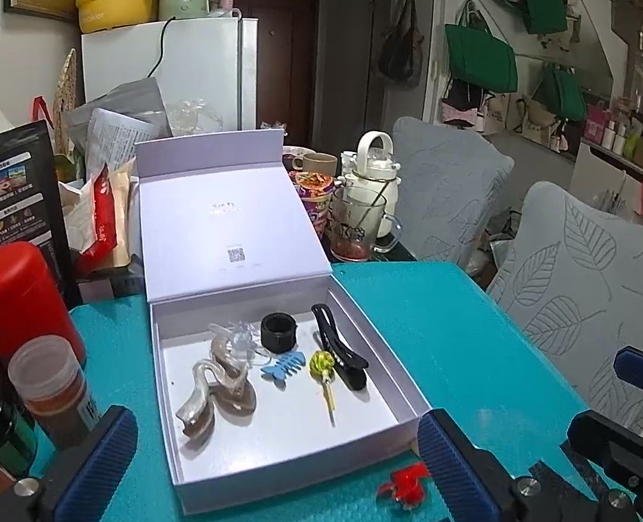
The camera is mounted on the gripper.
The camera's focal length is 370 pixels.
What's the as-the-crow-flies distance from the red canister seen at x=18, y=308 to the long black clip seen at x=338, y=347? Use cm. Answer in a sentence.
Measured point to point, the red canister seen at x=18, y=308 and the long black clip seen at x=338, y=347 are 33.3 centimeters apart.
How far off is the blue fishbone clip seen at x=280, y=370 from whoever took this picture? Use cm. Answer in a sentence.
In camera coordinates, the blue fishbone clip seen at x=280, y=370 has a depth of 36.7 centimeters.
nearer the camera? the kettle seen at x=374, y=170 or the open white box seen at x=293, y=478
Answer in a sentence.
When the kettle seen at x=374, y=170 and the open white box seen at x=293, y=478 are compared by distance to the camera, the closer is the open white box.
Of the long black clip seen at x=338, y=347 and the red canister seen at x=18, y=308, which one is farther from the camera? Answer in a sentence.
Comparing how far the red canister seen at x=18, y=308 and the long black clip seen at x=338, y=347 are from the camera, the farther is the long black clip.
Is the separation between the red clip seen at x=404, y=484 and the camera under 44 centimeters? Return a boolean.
true
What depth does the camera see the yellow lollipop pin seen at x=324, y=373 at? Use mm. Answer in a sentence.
The camera is separated from the yellow lollipop pin seen at x=324, y=373 by 362 millimeters.
